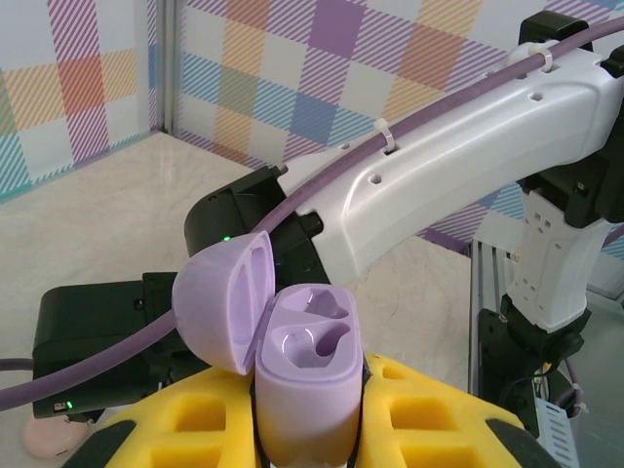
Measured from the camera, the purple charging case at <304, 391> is 6.2 cm away.
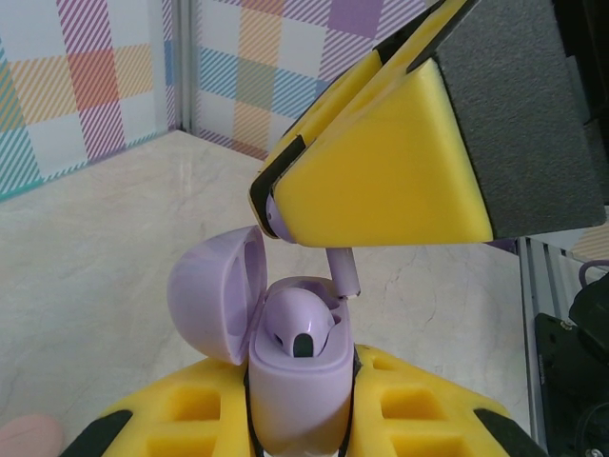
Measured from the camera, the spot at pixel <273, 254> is 52.2 cm away.
